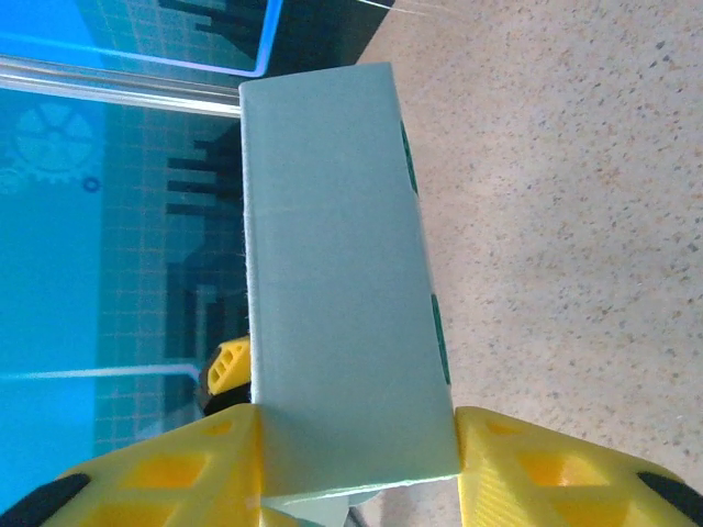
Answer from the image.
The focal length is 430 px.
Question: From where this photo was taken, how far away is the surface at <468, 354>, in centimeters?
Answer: That's 37.5 centimeters.

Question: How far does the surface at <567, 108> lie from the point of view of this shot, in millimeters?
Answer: The depth is 276 millimeters.

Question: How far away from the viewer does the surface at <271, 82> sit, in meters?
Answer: About 0.109 meters from the camera.

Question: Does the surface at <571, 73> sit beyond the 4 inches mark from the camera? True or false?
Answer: true

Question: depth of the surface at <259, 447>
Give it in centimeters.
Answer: I'd say 8.6 centimeters.

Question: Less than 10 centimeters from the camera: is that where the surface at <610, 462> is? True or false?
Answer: true

